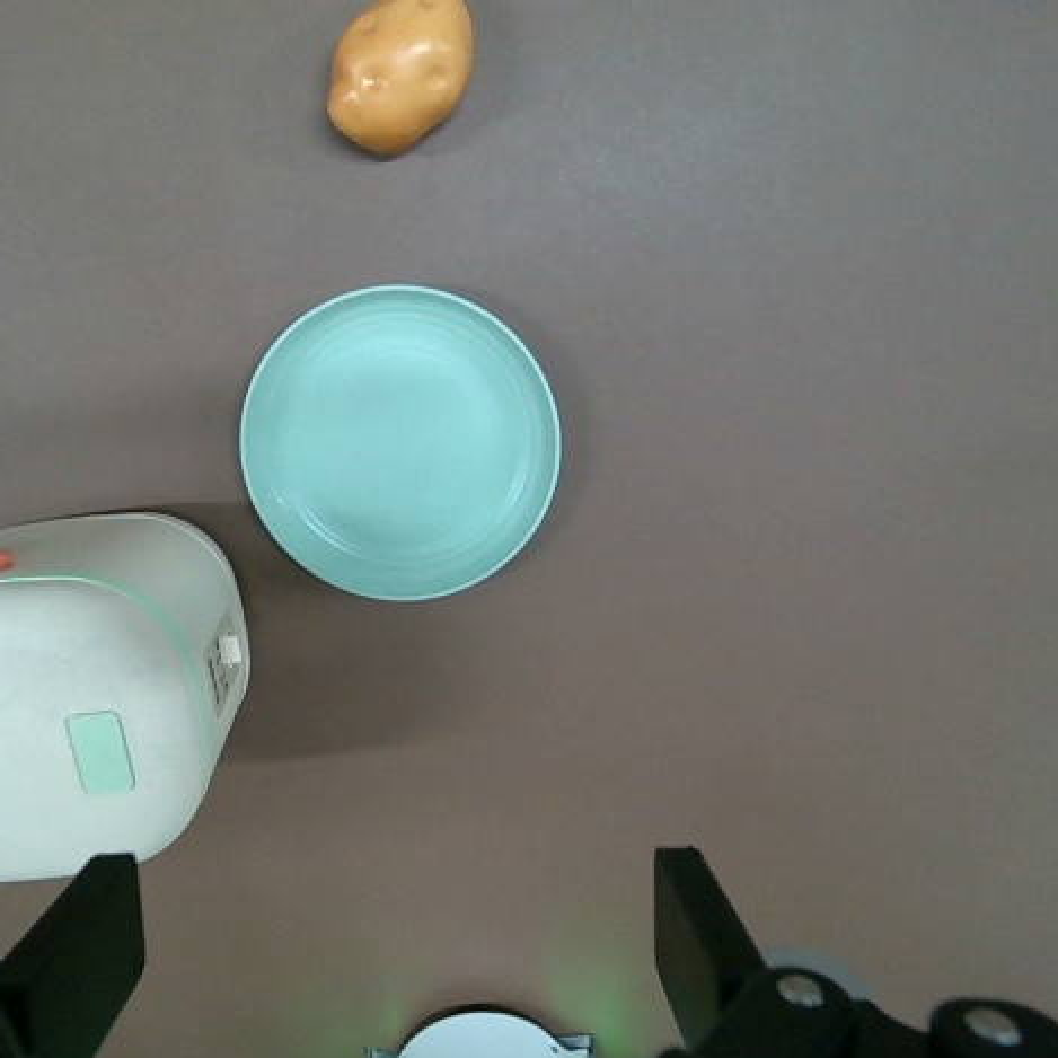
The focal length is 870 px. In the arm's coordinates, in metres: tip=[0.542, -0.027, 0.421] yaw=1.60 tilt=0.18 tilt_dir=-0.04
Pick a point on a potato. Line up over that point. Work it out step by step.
Potato: pixel (398, 73)
Where the gripper would land: (455, 424)
Error right in the image ≈ -0.024 m
Error up in the image ≈ 0.196 m
Image right, in the arm's axes = (cos(yaw), sin(yaw)) = (cos(1.60), sin(1.60)) = (-0.029, 1.000)
Image up, in the arm's axes = (-sin(yaw), cos(yaw)) = (-1.000, -0.029)
Move = error right × image right + error up × image up = -0.024 × (-0.029, 1.000) + 0.196 × (-1.000, -0.029) = (-0.195, -0.030) m
Goal = tip + move = (0.542, -0.027) + (-0.195, -0.030) = (0.347, -0.057) m
Distance to move = √((-0.195)² + (-0.030)²) = 0.197 m
Lined up before moving (within 0.02 m)? 0.197 ≥ 0.02, so no
